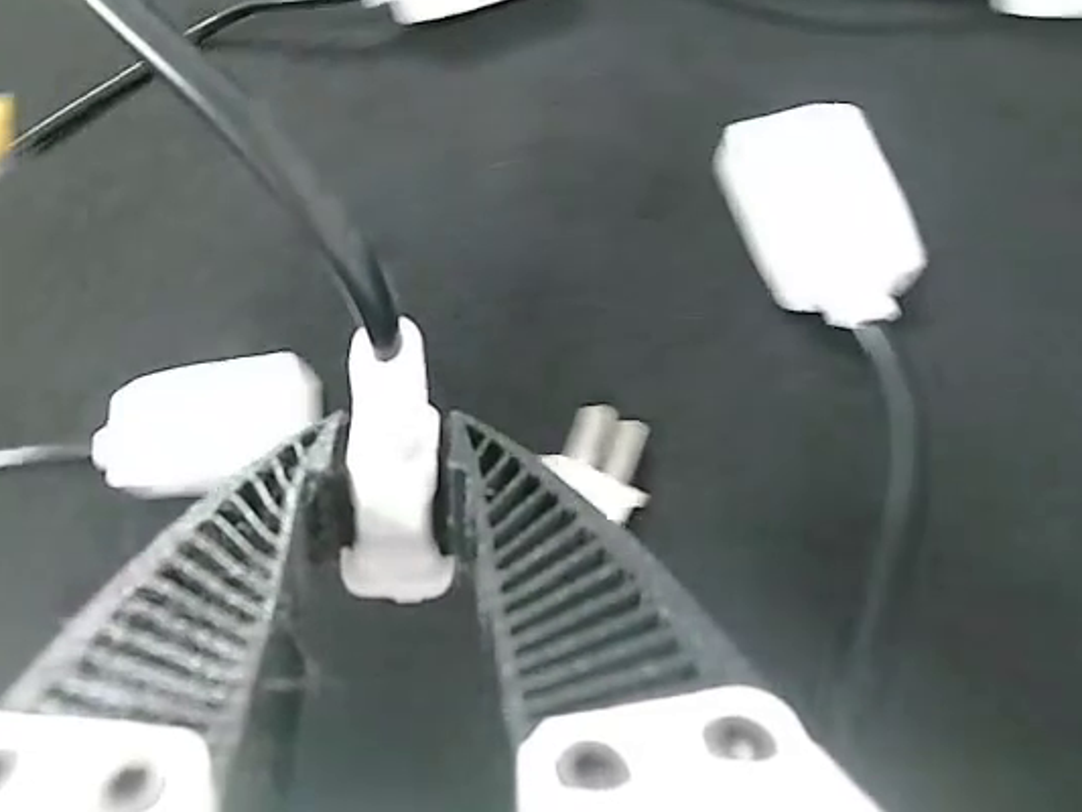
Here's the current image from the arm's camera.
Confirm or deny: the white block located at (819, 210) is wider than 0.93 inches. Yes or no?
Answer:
yes
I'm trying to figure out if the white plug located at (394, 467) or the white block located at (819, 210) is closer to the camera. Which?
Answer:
the white plug
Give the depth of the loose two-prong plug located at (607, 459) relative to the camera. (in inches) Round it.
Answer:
9 inches
